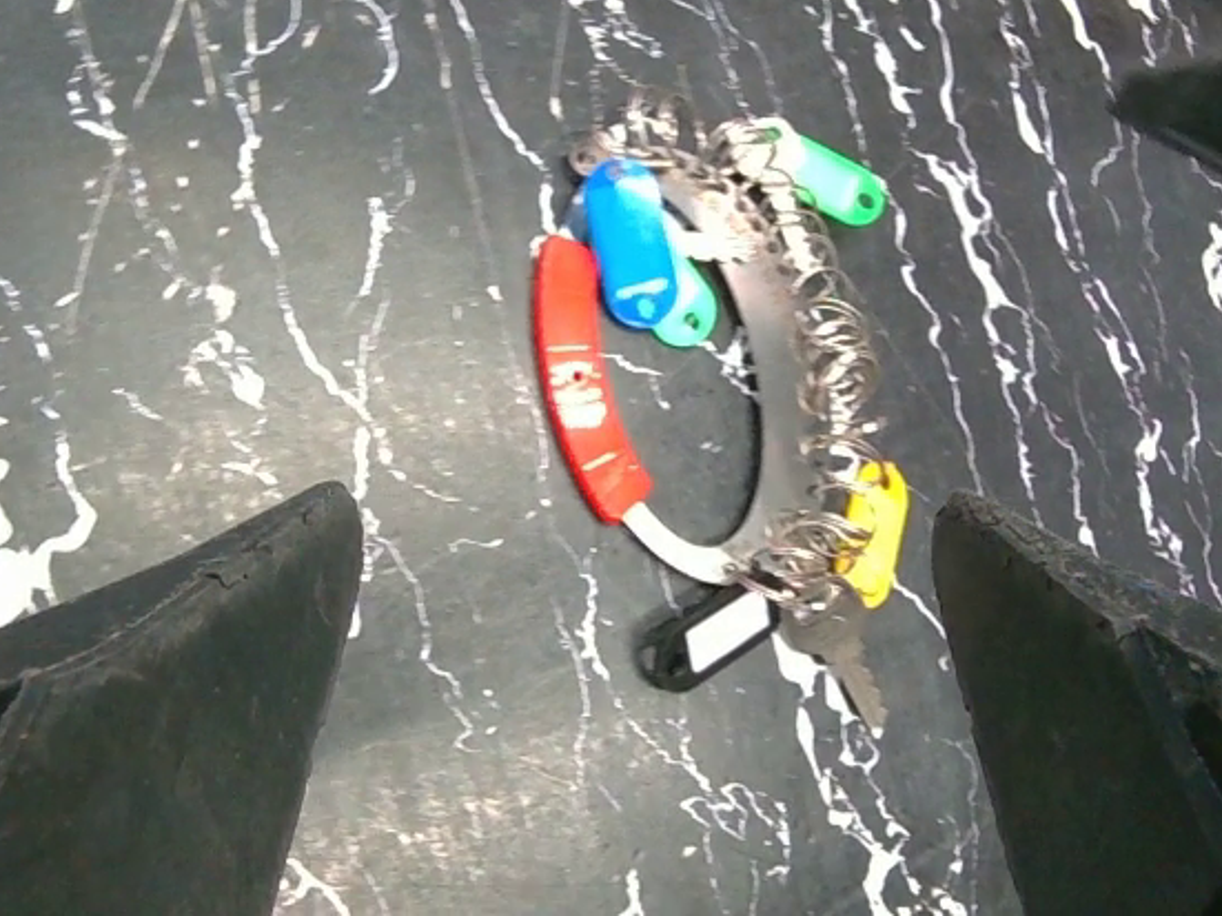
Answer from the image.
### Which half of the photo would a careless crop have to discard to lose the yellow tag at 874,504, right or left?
right

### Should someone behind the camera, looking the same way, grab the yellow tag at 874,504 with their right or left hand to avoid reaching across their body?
right

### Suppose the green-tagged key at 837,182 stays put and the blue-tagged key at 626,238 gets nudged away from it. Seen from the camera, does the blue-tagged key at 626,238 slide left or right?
left

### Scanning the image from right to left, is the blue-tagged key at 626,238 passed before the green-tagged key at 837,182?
no

